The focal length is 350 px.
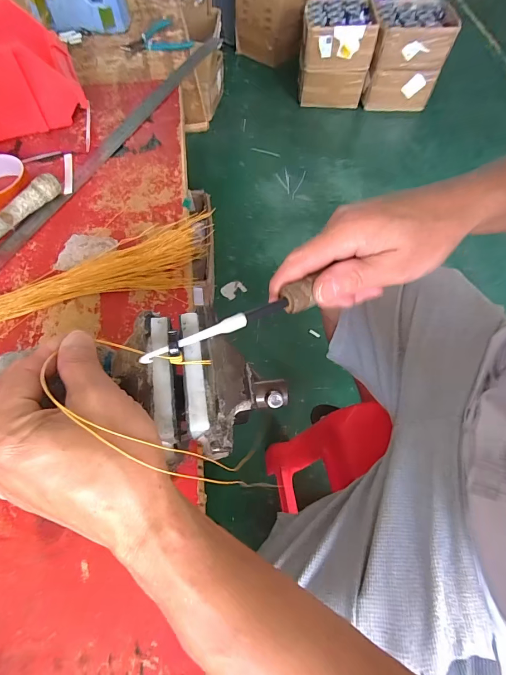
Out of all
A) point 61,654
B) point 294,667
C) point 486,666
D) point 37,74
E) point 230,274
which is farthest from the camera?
point 230,274

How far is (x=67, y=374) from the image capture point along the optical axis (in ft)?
0.608

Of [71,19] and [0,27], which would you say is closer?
[0,27]

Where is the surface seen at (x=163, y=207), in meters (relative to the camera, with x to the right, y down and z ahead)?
(-0.124, -0.174, 0.463)

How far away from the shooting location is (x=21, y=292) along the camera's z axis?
0.375m

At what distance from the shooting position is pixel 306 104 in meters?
1.996

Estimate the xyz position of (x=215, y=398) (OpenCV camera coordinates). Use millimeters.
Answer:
(-24, 37, 211)

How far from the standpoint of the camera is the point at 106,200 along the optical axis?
46.5 cm

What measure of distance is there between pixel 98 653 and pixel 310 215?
1.552 metres

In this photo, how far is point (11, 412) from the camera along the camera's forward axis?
15.7 cm

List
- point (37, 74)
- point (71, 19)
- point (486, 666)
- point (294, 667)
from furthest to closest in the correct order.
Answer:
point (71, 19) > point (37, 74) > point (486, 666) > point (294, 667)

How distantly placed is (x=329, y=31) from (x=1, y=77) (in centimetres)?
177.4

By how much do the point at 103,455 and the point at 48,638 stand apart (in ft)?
0.684

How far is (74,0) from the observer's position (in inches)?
29.23

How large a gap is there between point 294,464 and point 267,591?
2.208ft

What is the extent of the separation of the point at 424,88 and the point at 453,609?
2.369 metres

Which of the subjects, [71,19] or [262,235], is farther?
[262,235]

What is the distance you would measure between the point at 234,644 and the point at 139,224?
432 mm

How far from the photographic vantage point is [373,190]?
67.36 inches

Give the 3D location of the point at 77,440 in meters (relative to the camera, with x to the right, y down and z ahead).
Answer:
(-0.081, 0.047, 0.153)

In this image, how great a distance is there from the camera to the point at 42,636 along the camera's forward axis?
0.793ft

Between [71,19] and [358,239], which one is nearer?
[358,239]

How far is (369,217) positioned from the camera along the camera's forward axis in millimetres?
237
